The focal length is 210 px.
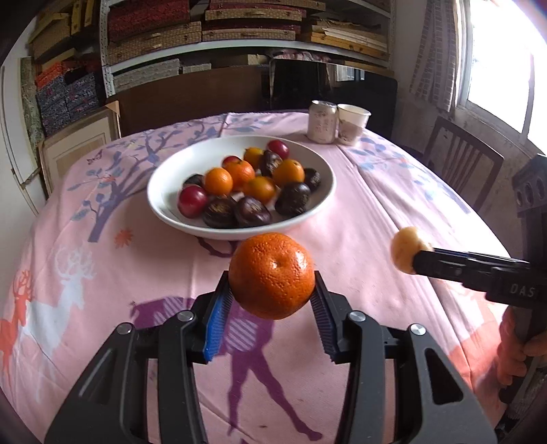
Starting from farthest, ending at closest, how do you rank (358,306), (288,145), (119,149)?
(119,149) → (288,145) → (358,306)

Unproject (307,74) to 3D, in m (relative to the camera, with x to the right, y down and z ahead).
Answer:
(0.206, -0.844, 0.944)

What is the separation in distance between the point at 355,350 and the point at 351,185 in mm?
292

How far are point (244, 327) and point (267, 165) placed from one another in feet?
0.680

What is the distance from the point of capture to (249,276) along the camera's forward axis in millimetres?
95

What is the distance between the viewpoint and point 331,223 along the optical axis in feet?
0.829

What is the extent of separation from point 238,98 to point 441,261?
3.920ft

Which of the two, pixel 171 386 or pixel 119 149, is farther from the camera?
pixel 119 149

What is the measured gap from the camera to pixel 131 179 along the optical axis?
1.053 feet

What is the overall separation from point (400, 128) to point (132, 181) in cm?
170.5

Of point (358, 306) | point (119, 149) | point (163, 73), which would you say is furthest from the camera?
point (163, 73)

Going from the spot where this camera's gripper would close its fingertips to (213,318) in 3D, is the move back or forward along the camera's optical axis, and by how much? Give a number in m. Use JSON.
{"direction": "back", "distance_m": 0.052}

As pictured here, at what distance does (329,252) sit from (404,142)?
5.161ft

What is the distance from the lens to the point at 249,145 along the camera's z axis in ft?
1.215

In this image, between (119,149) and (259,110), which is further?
(259,110)

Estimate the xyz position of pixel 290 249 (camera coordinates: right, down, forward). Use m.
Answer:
(0.010, 0.012, 0.105)

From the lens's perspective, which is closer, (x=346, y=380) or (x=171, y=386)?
(x=171, y=386)

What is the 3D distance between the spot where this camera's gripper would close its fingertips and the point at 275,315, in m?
0.035

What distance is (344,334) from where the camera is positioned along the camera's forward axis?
71mm

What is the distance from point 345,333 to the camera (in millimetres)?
72

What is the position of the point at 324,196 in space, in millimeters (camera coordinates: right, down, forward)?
(64, -34, 244)

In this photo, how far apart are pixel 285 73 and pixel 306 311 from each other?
1167 millimetres

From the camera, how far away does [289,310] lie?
0.312ft

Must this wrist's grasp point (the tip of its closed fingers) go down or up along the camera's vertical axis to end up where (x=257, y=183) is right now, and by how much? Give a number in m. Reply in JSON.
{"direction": "up", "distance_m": 0.083}

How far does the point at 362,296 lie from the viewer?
0.595 feet

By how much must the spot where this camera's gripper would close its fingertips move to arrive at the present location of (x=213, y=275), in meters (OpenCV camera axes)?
(-0.055, 0.014, 0.066)

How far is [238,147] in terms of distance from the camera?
368 mm
